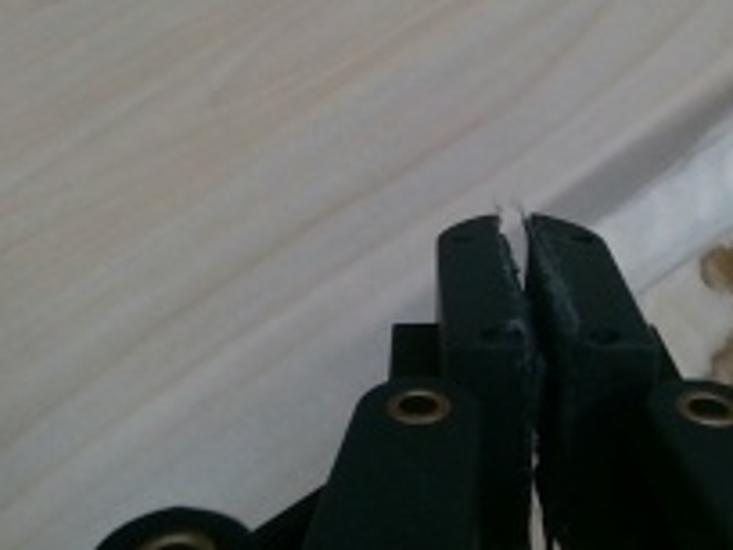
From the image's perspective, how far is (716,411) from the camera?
0.236 feet

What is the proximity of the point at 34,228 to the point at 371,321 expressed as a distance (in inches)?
3.64

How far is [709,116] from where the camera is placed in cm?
20.4

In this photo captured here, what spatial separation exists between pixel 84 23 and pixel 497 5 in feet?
0.41

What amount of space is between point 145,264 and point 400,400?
141 mm

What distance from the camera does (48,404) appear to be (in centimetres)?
18.9

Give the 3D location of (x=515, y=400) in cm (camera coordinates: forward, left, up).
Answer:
(7.9, -1.5, -1.3)

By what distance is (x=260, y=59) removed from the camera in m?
0.23

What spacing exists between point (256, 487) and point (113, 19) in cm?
14.8

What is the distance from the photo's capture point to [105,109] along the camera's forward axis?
0.736 feet

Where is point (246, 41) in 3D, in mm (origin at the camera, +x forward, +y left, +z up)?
(231, 35, 69)

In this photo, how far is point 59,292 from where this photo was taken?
201 millimetres

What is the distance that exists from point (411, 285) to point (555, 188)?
0.05 metres

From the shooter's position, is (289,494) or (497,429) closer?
(497,429)

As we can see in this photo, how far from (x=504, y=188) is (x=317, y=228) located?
0.05 meters

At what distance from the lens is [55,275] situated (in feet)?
0.67

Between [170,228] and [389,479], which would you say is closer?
[389,479]

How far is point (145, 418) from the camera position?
18.4 centimetres

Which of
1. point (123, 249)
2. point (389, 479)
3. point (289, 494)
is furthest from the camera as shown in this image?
point (123, 249)

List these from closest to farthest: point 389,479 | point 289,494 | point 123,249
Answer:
point 389,479 → point 289,494 → point 123,249

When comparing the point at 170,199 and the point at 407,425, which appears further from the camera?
the point at 170,199

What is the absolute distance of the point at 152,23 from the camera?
0.24 metres

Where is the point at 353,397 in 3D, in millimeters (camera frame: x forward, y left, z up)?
(181, 2, -28)
